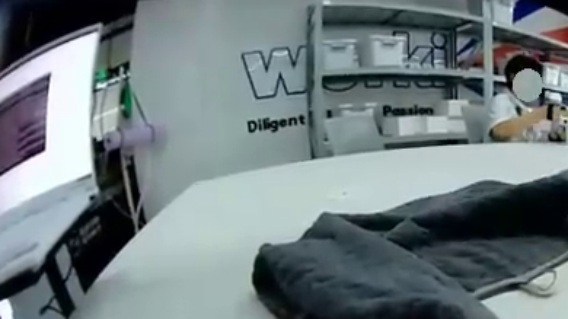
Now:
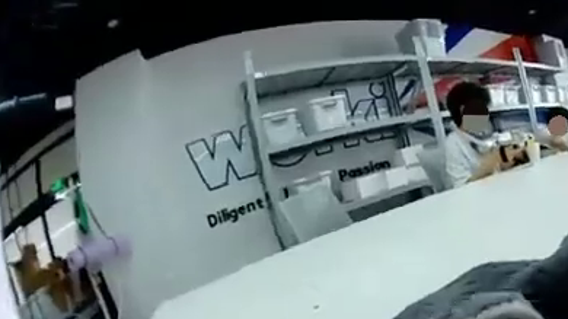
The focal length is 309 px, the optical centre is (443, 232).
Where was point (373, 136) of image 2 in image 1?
[424, 82]
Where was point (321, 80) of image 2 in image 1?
[386, 19]
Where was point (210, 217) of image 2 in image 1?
[250, 123]
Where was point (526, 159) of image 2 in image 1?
[563, 139]
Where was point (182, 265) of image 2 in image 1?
[213, 163]
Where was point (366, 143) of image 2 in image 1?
[415, 87]
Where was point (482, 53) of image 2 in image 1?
[548, 31]
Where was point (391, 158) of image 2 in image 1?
[436, 106]
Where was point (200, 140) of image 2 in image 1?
[257, 52]
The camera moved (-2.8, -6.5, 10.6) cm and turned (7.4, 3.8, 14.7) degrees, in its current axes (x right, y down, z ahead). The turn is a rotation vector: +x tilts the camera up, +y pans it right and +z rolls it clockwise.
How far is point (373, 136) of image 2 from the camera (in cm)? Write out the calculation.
Match in image 1: (424, 82)
Lens distortion: too large to triangulate
Depth ≈ 278.7 cm
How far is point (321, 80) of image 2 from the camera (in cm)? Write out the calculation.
Match in image 1: (386, 19)
Lens distortion: too large to triangulate
Depth ≈ 230.4 cm
